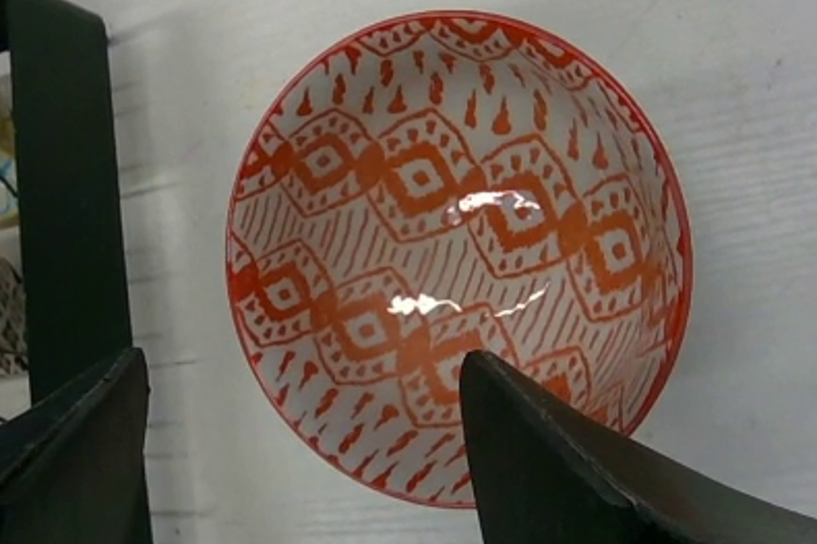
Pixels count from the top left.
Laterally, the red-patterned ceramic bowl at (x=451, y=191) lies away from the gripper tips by 4.1 cm right.
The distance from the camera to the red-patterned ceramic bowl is 23.1 cm.
